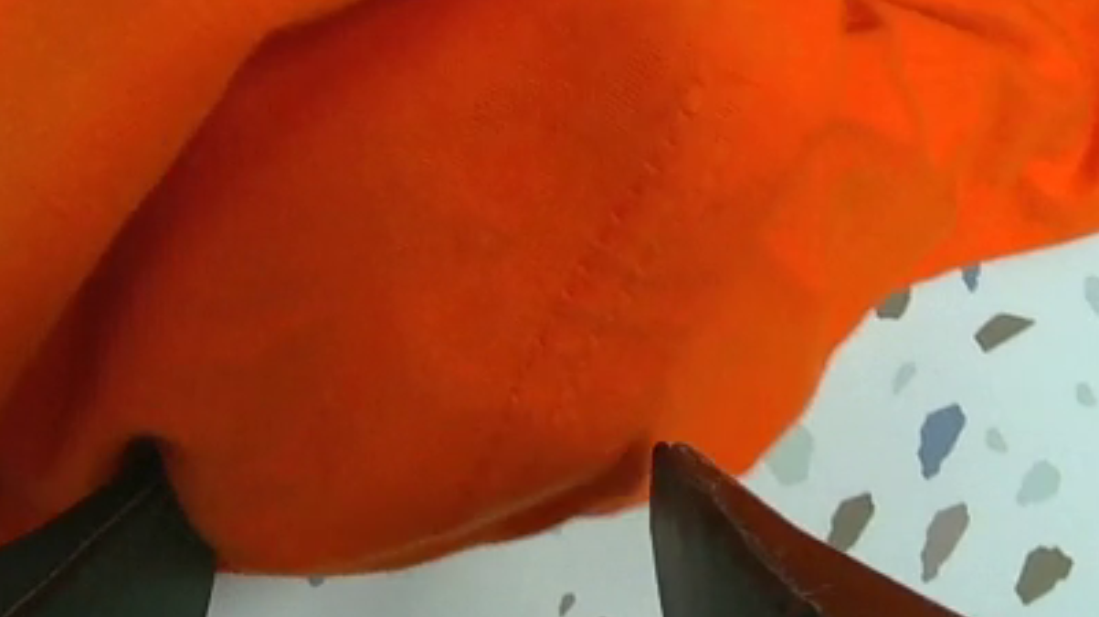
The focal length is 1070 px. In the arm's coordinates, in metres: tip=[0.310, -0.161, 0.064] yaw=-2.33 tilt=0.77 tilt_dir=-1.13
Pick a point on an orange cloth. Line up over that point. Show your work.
Orange cloth: at (349, 58)
Spot straight below the gripper: (432, 462)
Gap right in the image: about -0.016 m
Gap up in the image: about 0.053 m
Image right, in the arm's axes = (cos(yaw), sin(yaw)) = (cos(-2.33), sin(-2.33)) = (-0.688, -0.725)
Image up, in the arm's axes = (-sin(yaw), cos(yaw)) = (0.725, -0.688)
Move = gap right * image right + gap up * image up = -0.016 * (-0.688, -0.725) + 0.053 * (0.725, -0.688) = (0.049, -0.025) m
Target = tip + move = (0.310, -0.161) + (0.049, -0.025) = (0.359, -0.186) m
Length of the move = sqrt(0.049^2 + (-0.025)^2) = 0.055 m
Lined up already (within 0.02 m)? 0.055 >= 0.02, so no
